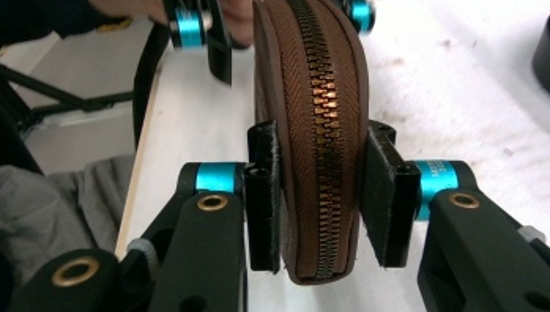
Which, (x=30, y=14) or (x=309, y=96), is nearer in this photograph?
(x=309, y=96)

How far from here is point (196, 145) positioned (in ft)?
0.803

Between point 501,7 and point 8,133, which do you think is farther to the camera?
point 8,133

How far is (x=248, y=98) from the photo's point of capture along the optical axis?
0.276 metres

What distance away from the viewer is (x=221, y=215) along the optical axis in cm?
7.2

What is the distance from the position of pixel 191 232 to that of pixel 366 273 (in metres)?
0.115

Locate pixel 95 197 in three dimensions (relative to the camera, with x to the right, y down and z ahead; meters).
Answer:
(-0.184, 0.043, 0.356)

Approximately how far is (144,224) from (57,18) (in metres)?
0.236

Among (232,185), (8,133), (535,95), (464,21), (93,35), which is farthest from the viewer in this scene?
(93,35)

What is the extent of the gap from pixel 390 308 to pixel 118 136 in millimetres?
1408

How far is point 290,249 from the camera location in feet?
0.341

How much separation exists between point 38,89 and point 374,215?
1.692 metres

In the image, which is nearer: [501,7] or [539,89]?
[539,89]

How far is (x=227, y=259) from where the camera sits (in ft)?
0.192

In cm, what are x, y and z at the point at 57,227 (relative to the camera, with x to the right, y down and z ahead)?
(-20.4, 6.8, 32.6)

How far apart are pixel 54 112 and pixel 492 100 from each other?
1.731m

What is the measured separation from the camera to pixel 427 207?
8.3 centimetres

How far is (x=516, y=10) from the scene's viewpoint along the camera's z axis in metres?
0.317

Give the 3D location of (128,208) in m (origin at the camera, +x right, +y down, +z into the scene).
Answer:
(-0.089, 0.033, 0.212)

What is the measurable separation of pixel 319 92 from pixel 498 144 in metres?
0.165

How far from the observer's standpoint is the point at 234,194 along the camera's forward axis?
0.288ft

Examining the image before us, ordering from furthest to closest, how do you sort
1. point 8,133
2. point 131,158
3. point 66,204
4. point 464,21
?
1. point 8,133
2. point 131,158
3. point 66,204
4. point 464,21

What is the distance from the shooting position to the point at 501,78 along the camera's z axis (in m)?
0.246
